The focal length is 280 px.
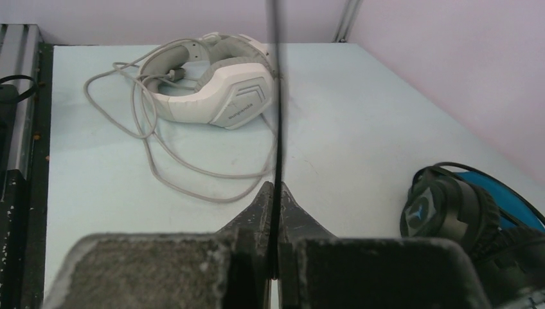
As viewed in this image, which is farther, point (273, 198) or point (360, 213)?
point (360, 213)

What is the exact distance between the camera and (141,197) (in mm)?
308

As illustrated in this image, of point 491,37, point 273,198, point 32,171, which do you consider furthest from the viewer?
point 491,37

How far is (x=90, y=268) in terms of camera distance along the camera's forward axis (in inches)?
1.27

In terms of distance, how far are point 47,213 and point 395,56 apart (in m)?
0.740

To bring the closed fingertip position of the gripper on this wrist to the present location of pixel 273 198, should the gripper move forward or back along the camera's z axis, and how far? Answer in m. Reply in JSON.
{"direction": "back", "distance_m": 0.034}

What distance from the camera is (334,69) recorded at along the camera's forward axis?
2.094 feet

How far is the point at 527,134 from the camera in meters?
0.487

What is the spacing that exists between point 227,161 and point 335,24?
62.4 centimetres

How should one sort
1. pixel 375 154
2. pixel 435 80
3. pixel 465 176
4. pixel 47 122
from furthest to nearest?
pixel 435 80 > pixel 375 154 > pixel 465 176 > pixel 47 122

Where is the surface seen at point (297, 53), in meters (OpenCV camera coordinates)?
(0.053, -0.242, 0.658)

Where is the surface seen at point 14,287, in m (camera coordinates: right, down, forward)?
(-0.217, 0.110, 0.229)

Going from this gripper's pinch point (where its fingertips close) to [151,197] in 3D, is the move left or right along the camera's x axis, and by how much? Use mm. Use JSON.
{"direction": "left", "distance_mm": 138}

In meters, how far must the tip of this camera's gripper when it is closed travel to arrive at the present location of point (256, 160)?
0.236

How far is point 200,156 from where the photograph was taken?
368mm

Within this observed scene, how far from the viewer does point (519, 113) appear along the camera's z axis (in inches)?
19.31

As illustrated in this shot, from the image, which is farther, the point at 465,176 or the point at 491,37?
the point at 491,37

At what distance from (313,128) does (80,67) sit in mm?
397

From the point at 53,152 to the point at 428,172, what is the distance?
0.468 metres

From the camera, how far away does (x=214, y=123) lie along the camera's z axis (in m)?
0.386

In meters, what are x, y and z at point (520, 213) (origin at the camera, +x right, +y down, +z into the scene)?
(0.322, 0.077, 0.358)

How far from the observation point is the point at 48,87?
0.404m

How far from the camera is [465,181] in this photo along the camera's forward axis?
0.300 m

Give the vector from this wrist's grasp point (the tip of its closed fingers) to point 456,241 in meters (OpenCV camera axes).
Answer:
(0.174, 0.065, 0.111)

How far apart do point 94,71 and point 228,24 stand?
33.2cm

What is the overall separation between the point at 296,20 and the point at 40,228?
698mm

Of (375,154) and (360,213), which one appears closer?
(360,213)
